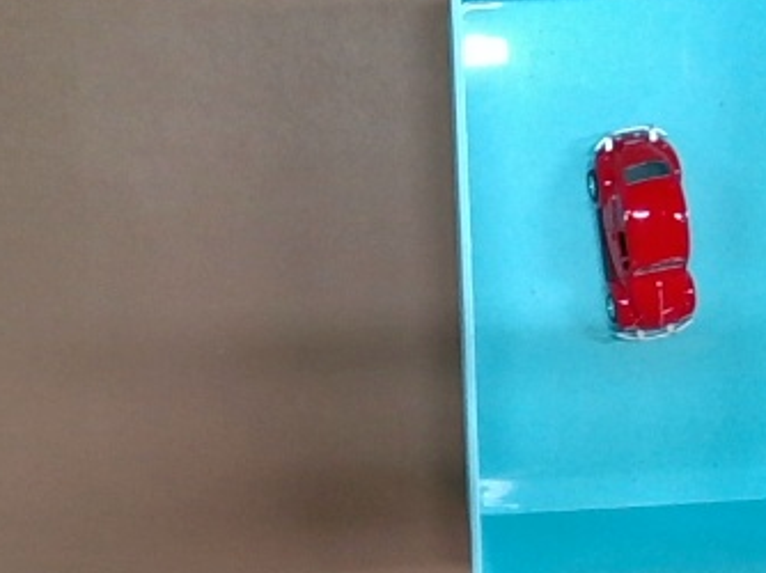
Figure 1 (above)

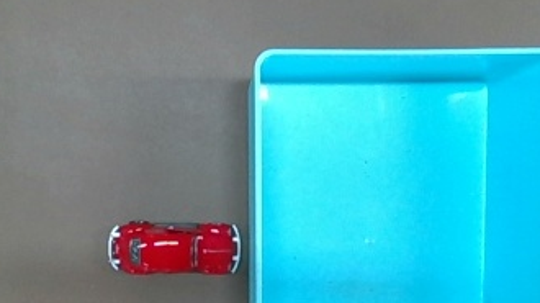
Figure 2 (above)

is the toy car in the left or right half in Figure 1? Right
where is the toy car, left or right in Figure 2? Left
